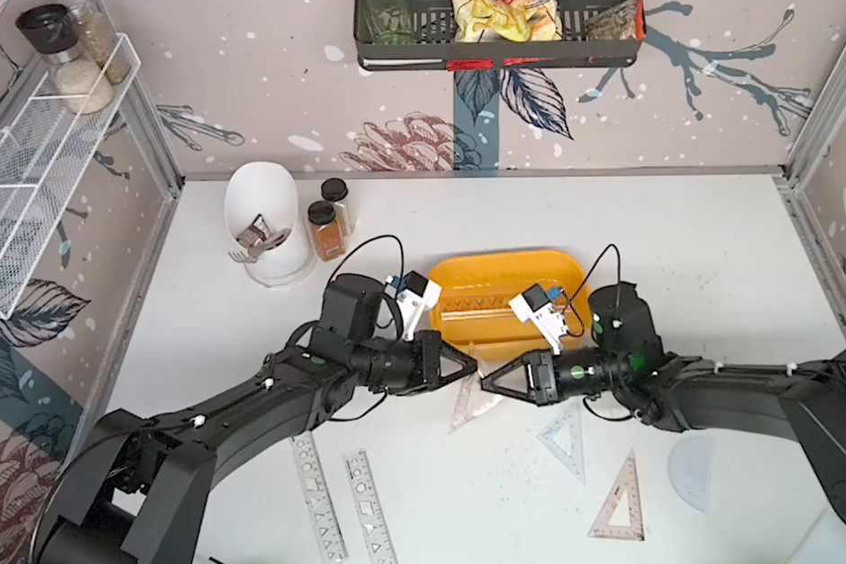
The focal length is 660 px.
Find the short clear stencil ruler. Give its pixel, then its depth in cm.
(377, 537), 82.4 cm
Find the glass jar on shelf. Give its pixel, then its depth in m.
(98, 39), 0.862 m
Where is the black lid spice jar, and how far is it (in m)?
(52, 28), 0.785 m
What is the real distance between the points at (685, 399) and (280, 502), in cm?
53.1
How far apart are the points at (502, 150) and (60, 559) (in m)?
0.954
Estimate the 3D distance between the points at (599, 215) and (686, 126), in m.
0.246
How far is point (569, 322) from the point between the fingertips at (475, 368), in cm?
13.4
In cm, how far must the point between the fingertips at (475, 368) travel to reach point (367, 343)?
15.9
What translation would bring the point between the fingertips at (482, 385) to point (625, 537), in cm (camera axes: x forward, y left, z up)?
-1.2, -18.0, -18.9
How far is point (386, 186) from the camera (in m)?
1.226
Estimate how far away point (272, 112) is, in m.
1.180
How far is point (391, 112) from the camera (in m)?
1.186
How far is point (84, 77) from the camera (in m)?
0.846
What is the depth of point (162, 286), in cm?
108.0
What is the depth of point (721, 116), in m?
1.211
